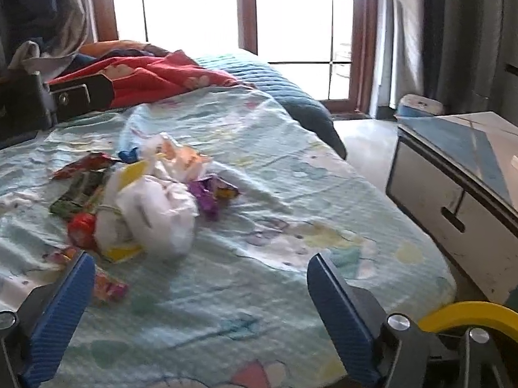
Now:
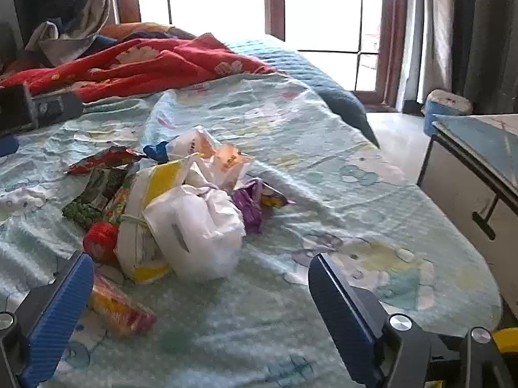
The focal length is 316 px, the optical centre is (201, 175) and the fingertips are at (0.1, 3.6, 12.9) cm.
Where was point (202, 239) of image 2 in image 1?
[160, 216]
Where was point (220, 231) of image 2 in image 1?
[175, 210]
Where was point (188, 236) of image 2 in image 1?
[150, 215]
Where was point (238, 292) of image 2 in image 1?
[196, 265]
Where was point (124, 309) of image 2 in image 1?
[102, 281]
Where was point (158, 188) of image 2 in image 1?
[127, 181]
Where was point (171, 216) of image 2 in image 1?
[136, 199]
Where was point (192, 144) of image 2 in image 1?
[158, 148]
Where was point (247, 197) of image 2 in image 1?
[202, 188]
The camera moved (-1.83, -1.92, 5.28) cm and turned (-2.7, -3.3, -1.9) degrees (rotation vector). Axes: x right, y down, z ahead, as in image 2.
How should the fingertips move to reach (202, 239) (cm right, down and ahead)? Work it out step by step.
Same point in image 1: (160, 216)
Lens distortion: small
Without the rotation = (160, 216) rotated by (2.7, 3.3, 1.9) degrees = (177, 200)
Disparity in y = 200 - 239 = -39 px
Pixels from centre = 200 - 175 = 25 px
Depth = (focal length * move down - pixels from centre * move ahead) / disparity = (316 * (-1.92) - 25 * 5.28) / (-39) = (-606.72 - 132) / (-39) = -738.72 / (-39) = 18.9 cm
Right of the camera = (x - centre x) * depth / focal length = (202 - 201) * 18.9 / 316 = 0.1 cm
Down from the camera = (y - centre y) * depth / focal length = (239 - 175) * 18.9 / 316 = 3.8 cm
Offset = (right, down, depth) - fingertips = (0.1, 3.8, 18.9) - (0.1, 3.6, 12.9) = (0.0, 0.2, 6.0) cm
Would the fingertips close on that exact spot? no
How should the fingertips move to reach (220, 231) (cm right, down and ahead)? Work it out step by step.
Same point in image 1: (175, 210)
Lens distortion: small
Without the rotation = (175, 210) rotated by (2.7, 3.3, 1.9) degrees = (192, 194)
Disparity in y = 194 - 231 = -37 px
Pixels from centre = 194 - 175 = 19 px
Depth = (focal length * move down - pixels from centre * move ahead) / disparity = (316 * (-1.92) - 19 * 5.28) / (-37) = (-606.72 - 100.32) / (-37) = -707.04 / (-37) = 19.1 cm
Right of the camera = (x - centre x) * depth / focal length = (220 - 201) * 19.1 / 316 = 1.1 cm
Down from the camera = (y - centre y) * depth / focal length = (231 - 175) * 19.1 / 316 = 3.4 cm
Offset = (right, down, depth) - fingertips = (1.1, 3.4, 19.1) - (0.1, 3.6, 12.9) = (1.0, -0.2, 6.2) cm
Would the fingertips close on that exact spot? no
